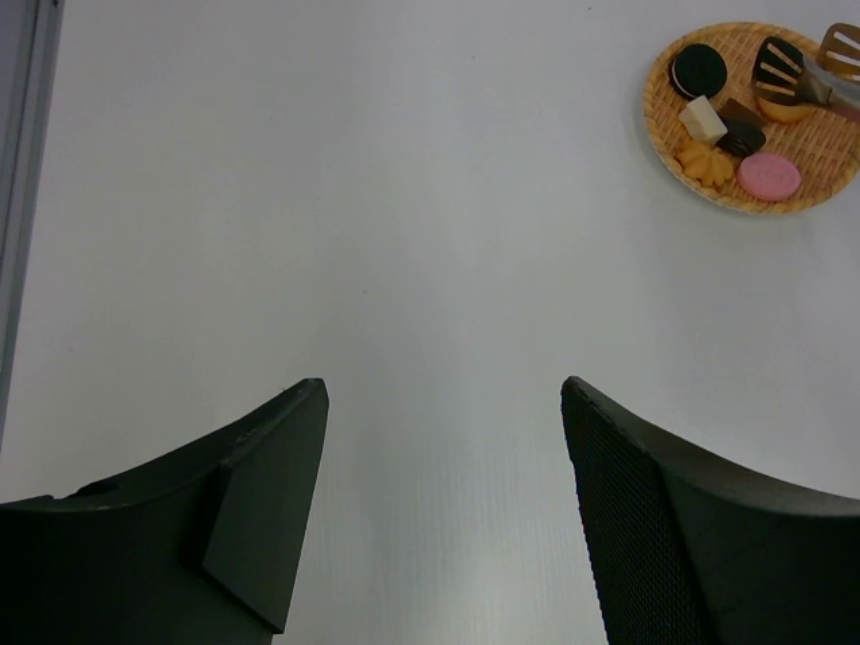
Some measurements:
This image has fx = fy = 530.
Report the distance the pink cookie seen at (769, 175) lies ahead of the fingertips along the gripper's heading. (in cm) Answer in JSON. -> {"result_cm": 26.3}
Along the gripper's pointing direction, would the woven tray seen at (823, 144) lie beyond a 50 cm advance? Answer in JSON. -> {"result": false}
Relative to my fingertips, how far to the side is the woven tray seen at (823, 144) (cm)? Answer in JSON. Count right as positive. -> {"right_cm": 30.3}
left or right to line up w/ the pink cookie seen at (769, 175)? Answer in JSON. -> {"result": "right"}
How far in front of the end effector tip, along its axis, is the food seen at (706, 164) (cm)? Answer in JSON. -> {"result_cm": 26.4}
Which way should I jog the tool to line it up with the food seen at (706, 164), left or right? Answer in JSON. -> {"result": "right"}
